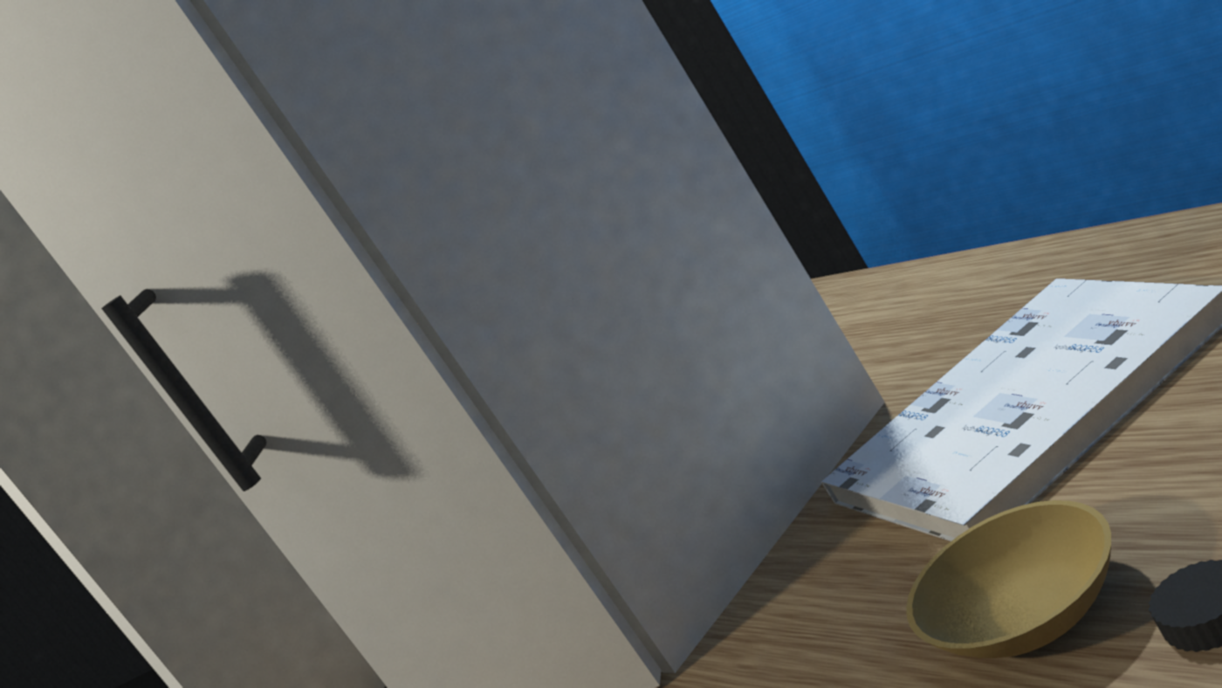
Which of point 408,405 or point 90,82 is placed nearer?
point 90,82

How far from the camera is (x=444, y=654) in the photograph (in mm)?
795

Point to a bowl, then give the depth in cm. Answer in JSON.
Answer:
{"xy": [1012, 581], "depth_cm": 68.6}

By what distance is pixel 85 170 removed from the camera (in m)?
0.71

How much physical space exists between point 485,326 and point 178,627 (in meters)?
0.30

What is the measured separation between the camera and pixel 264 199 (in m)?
0.70

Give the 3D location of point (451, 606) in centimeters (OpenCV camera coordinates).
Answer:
(-8.4, 13.8, 78.2)

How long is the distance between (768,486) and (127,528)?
1.253 ft

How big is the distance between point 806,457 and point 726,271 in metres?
0.12

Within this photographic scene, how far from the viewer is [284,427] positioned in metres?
0.75

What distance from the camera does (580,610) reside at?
0.78 meters

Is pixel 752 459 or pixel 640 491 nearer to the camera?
pixel 640 491

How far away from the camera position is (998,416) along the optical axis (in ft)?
2.62

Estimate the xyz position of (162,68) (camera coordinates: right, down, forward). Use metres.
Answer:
(-0.207, -0.127, 0.684)

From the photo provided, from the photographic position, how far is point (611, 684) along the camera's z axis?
0.79 metres

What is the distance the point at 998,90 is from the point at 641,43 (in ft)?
1.58

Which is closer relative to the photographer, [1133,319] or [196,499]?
[1133,319]

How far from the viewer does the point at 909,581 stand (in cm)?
74.3
